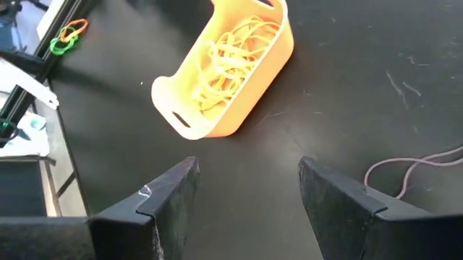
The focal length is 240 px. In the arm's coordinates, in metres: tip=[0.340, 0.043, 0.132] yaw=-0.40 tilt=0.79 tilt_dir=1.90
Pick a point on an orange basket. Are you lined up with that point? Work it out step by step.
Orange basket: at (220, 68)
Where the gripper would land if lowered vertically: (320, 172)
Offset right in the image ≈ -0.094 m
Offset up in the image ≈ 0.117 m
Image right, in the arm's axes = (cos(yaw), sin(yaw)) = (cos(-0.40), sin(-0.40)) = (0.921, -0.389)
Image up, in the arm's axes = (-sin(yaw), cos(yaw)) = (0.389, 0.921)
Move = offset right · image right + offset up · image up = -0.094 · (0.921, -0.389) + 0.117 · (0.389, 0.921) = (-0.041, 0.144) m
Target = tip + move = (0.340, 0.043) + (-0.041, 0.144) = (0.299, 0.187) m
Length of the move = √((-0.041)² + 0.144²) = 0.150 m
Lined up (within 0.02 m)? 0.150 ≥ 0.02, so no
